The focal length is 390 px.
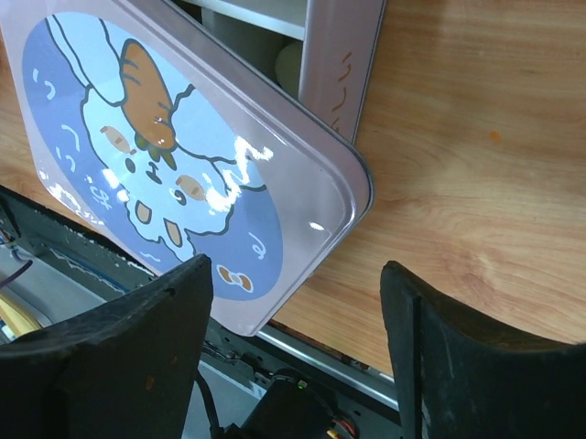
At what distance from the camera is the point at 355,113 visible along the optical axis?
0.582 feet

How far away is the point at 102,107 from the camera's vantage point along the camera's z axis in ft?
0.596

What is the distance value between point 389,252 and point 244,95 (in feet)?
0.431

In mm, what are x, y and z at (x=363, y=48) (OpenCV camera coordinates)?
(28, -68, 153)

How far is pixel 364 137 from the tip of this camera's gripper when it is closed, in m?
0.079

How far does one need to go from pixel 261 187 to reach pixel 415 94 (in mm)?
78

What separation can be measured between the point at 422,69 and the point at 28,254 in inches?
27.51

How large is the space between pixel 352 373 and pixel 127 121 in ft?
0.844

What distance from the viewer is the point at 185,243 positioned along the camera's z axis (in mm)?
222

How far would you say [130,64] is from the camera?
0.151 metres

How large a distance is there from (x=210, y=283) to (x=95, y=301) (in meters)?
0.521

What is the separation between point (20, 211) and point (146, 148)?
49.4cm

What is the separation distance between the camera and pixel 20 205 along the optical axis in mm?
548

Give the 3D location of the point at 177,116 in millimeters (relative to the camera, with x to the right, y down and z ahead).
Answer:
(-45, -40, 155)

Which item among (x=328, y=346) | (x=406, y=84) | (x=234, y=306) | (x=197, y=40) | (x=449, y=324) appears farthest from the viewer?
(x=328, y=346)

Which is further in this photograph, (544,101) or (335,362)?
(335,362)

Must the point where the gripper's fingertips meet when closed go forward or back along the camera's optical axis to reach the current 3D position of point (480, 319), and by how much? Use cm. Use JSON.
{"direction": "back", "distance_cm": 6.6}

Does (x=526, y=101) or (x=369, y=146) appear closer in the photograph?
(x=526, y=101)

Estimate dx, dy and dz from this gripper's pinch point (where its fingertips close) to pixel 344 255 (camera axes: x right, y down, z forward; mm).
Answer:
(31, 5, 95)

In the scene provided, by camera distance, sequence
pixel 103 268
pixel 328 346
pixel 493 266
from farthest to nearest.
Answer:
pixel 103 268
pixel 328 346
pixel 493 266

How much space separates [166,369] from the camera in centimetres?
10.4

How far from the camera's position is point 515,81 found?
0.467ft

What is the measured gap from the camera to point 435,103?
0.164m

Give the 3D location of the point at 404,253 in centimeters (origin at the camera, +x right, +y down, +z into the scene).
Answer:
(6.2, 1.9, 21.7)

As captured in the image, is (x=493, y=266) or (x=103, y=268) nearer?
(x=493, y=266)

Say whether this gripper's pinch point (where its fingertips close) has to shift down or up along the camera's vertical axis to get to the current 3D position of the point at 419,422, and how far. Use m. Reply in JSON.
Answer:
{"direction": "down", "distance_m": 0.031}

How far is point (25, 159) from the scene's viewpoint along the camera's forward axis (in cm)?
45.4
